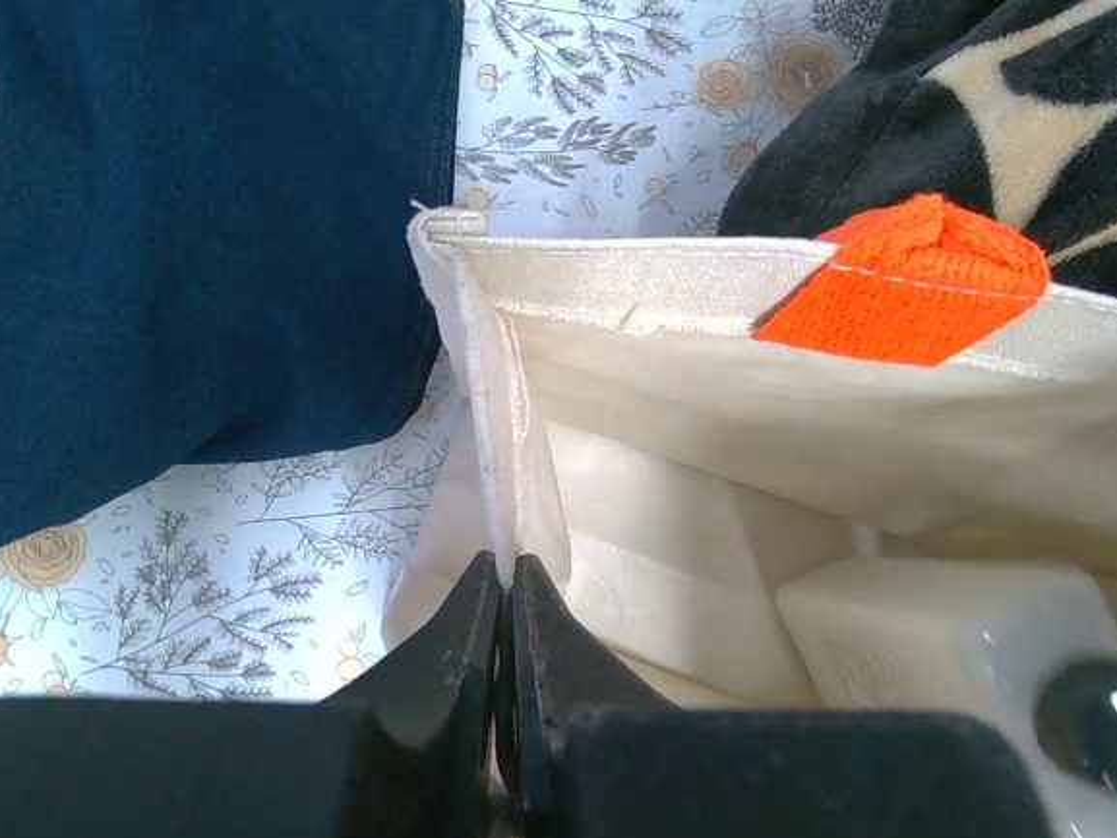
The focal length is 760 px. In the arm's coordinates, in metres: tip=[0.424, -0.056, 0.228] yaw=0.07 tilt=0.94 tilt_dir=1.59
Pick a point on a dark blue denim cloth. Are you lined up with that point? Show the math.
Dark blue denim cloth: at (155, 269)
Where the gripper would land if lowered vertically: (473, 543)
Error right in the image ~ -0.120 m
Error up in the image ~ 0.102 m
Image right, in the arm's axes = (cos(yaw), sin(yaw)) = (cos(0.07), sin(0.07)) = (0.998, 0.070)
Image up, in the arm's axes = (-sin(yaw), cos(yaw)) = (-0.070, 0.998)
Move = error right * image right + error up * image up = -0.120 * (0.998, 0.070) + 0.102 * (-0.070, 0.998) = (-0.127, 0.093) m
Target = tip + move = (0.424, -0.056) + (-0.127, 0.093) = (0.297, 0.037) m
Length of the move = sqrt((-0.127)**2 + 0.093**2) = 0.157 m
Lined up (within 0.02 m)? 0.157 >= 0.02, so no
